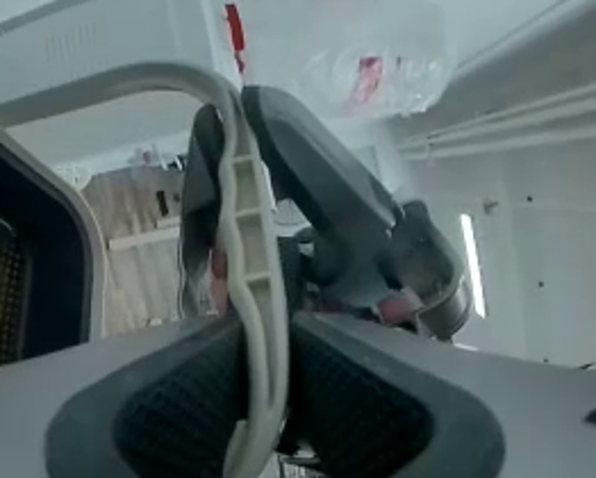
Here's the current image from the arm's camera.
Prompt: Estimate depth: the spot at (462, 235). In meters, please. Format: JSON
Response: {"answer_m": 3.63}

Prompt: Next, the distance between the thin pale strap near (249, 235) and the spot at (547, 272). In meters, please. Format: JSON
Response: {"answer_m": 3.83}

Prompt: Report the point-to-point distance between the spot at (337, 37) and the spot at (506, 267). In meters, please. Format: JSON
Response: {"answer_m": 3.75}

